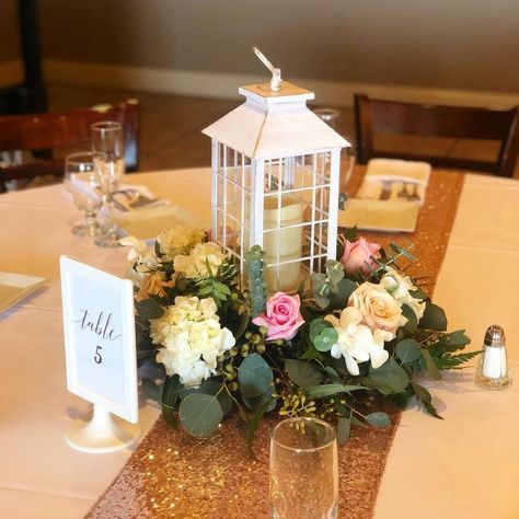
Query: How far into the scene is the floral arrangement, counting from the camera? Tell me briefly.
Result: 1.83 m or so.
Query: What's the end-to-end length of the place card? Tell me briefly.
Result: About 0.22 m.
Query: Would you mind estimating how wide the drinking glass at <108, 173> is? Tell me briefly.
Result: About 0.05 m.
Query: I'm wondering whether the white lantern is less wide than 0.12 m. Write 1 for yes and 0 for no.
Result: 0
